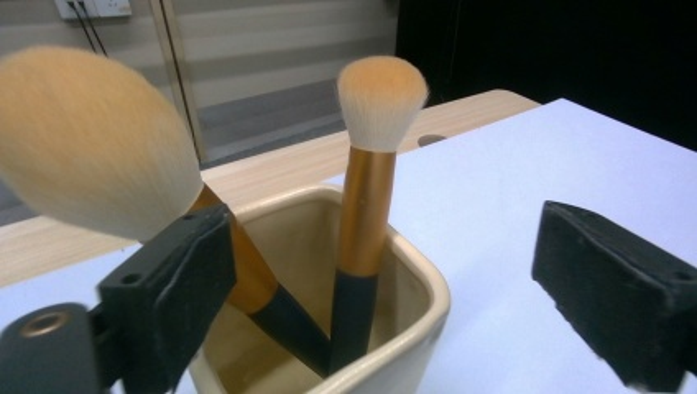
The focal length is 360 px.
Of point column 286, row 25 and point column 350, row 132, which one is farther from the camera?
point column 286, row 25

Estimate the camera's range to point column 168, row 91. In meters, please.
1.236 m

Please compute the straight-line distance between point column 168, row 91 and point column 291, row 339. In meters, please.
1.326 m

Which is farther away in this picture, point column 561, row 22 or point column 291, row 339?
point column 561, row 22

